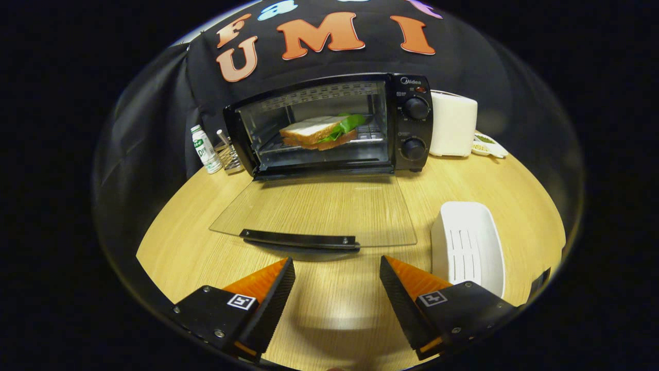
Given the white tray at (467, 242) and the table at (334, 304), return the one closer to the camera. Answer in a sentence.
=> Looking at the white tray at (467, 242) and the table at (334, 304), the camera sits closer to the white tray.
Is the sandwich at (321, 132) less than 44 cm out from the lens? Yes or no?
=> yes
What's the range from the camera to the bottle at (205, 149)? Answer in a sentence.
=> The camera's distance to the bottle at (205, 149) comes out to 37.5 cm.
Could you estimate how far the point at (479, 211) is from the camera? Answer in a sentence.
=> The distance from the camera to the point at (479, 211) is 14.4 cm.
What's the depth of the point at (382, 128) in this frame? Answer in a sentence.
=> Along the camera's viewing axis, the point at (382, 128) is 26.5 cm out.
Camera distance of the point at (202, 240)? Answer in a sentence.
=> The distance from the camera to the point at (202, 240) is 24.1 cm.
